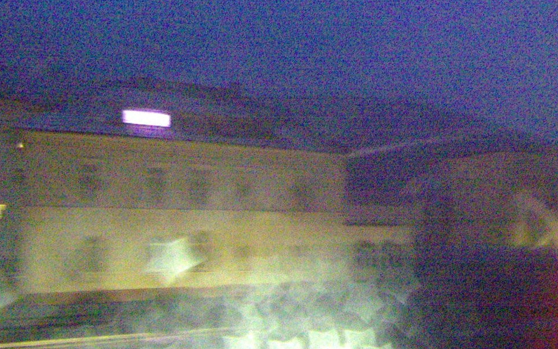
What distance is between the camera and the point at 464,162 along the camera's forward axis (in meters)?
53.2

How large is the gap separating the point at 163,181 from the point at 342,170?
1246 cm

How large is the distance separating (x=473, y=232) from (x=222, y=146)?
87.2ft

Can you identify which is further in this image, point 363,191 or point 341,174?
point 363,191

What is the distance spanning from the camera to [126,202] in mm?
35302

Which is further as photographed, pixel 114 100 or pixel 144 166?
pixel 114 100

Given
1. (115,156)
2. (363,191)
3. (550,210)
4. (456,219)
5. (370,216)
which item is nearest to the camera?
(115,156)

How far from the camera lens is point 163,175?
3613 cm

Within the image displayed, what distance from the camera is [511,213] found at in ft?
156

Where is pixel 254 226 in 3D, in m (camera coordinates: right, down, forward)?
(-1.59, 3.35, 38.06)

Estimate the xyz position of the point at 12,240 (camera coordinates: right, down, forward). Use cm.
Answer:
(-3198, 790, 7255)

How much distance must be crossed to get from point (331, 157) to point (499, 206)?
17967mm

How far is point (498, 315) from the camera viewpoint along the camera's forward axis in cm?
421

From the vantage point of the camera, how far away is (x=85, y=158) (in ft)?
114

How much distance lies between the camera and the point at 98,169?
34.9 m

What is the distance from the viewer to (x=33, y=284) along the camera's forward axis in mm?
33137

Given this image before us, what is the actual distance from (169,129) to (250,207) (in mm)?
6950

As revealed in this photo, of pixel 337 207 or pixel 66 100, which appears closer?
pixel 66 100

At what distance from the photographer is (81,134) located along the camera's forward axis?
34.5m

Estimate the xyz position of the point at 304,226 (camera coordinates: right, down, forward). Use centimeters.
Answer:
(186, 349, 3944)

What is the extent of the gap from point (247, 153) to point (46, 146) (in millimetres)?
11786

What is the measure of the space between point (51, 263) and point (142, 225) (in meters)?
5.30

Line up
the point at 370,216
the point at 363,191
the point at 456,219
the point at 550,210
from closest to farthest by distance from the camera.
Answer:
the point at 370,216 → the point at 550,210 → the point at 456,219 → the point at 363,191
